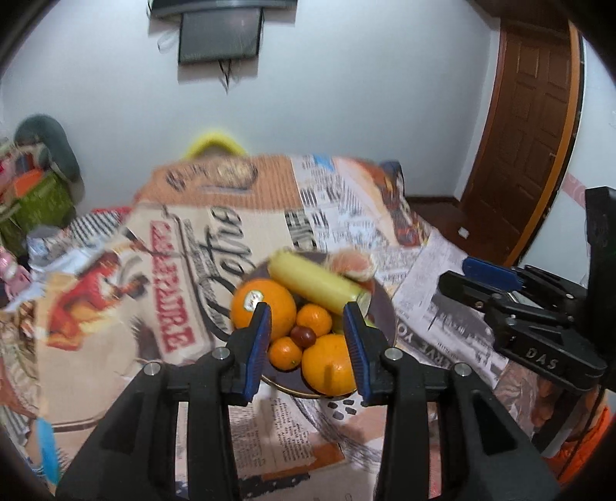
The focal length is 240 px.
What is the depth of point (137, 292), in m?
0.239
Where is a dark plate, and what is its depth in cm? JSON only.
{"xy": [389, 320], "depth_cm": 26.4}
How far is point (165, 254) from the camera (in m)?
0.316
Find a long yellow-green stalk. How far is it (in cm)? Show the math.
Location: (316, 283)
Endpoints: (308, 301), (325, 267)
Span in the image = sqrt((325 - 308)^2 + (301 - 267)^2) = 38 px
Real span: about 3.7 cm
Depth = focal length * real span / span in the image = 240 * 3.7 / 38 = 23.4 cm
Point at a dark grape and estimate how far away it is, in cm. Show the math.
Location: (303, 336)
Endpoints: (295, 326), (311, 345)
Span in the image = sqrt((311 - 295)^2 + (345 - 326)^2) = 25 px
Real span: about 2.3 cm
Depth = focal length * real span / span in the image = 240 * 2.3 / 25 = 22.1 cm
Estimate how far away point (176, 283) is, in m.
0.275
